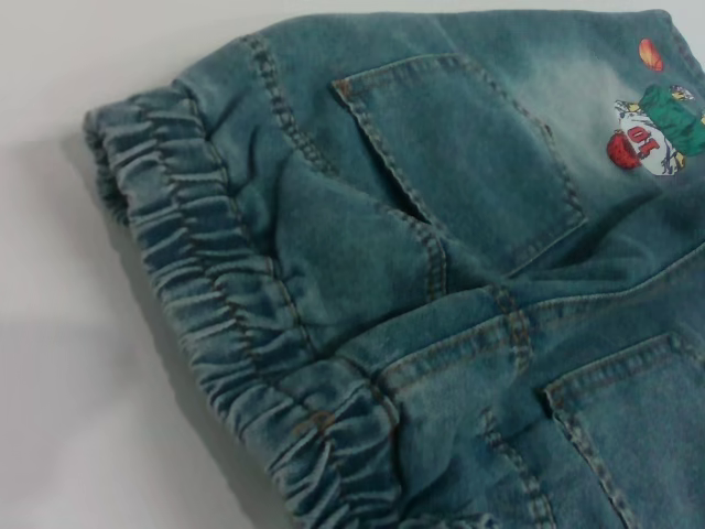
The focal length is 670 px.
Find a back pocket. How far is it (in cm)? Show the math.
Position in the image: (478, 168)
Opposite edges: (408, 60), (538, 255)
Apparent span = sqrt((538 - 408)**2 + (255 - 60)**2) = 234 px
Actual span ~ 12.5 cm
Distance = focal length * actual span / apparent span = 670 * 12.5 / 234 = 35.8 cm
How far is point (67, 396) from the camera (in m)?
0.222
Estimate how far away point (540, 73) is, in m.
0.430
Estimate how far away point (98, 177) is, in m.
0.259
